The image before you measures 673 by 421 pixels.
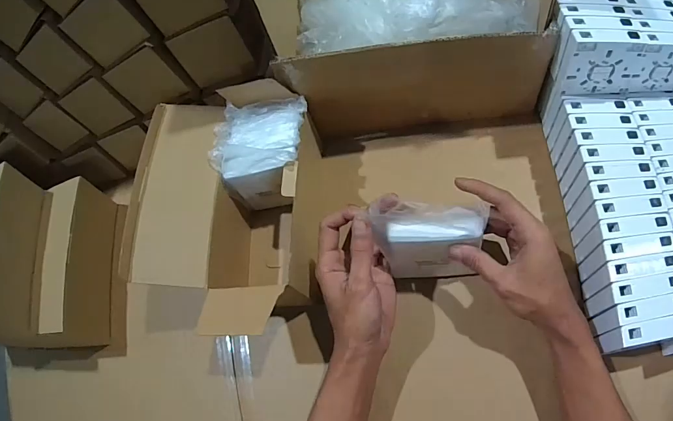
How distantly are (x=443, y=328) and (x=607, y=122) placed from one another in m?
0.289

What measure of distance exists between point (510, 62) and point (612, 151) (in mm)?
146

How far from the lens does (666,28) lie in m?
0.291

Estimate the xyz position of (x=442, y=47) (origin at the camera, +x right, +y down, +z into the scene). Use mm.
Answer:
(96, -161, 363)

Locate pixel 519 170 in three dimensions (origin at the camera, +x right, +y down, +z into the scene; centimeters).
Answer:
(21.4, -4.8, 43.7)

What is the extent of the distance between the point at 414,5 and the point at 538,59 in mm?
150

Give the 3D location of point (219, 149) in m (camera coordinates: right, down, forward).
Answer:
(-0.127, -0.063, 0.413)

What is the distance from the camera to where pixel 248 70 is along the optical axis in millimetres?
450

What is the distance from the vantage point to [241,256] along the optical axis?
454mm

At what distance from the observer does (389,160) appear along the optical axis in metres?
0.480

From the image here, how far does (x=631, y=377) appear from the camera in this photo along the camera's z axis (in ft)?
1.027

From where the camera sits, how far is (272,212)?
47.0 cm

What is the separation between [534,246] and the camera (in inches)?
12.09

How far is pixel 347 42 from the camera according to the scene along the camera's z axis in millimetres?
398

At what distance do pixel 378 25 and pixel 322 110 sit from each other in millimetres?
113

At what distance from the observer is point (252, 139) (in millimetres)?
416

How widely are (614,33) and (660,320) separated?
29.1 cm
